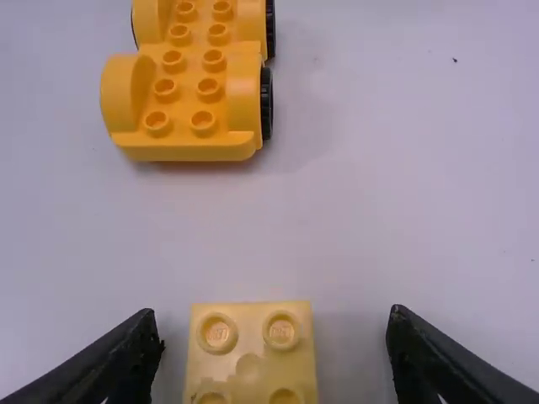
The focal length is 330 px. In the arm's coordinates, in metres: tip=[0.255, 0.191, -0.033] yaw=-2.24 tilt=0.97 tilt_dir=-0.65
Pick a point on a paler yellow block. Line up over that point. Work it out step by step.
Paler yellow block: at (251, 349)
Going straight down, the gripper lands at: (272, 326)
Offset right in the image ≈ -0.005 m
Offset up in the image ≈ -0.008 m
Image right, in the arm's axes = (cos(yaw), sin(yaw)) = (cos(-2.24), sin(-2.24)) = (-0.620, -0.784)
Image up, in the arm's axes = (-sin(yaw), cos(yaw)) = (0.784, -0.620)
Move = offset right × image right + offset up × image up = -0.005 × (-0.620, -0.784) + (-0.008) × (0.784, -0.620) = (-0.003, 0.009) m
New position = tip + move = (0.255, 0.191) + (-0.003, 0.009) = (0.252, 0.200) m
Distance to move = √((-0.003)² + 0.009²) = 0.009 m
Lined up to begin with (within 0.02 m)? 0.009 < 0.02, so yes
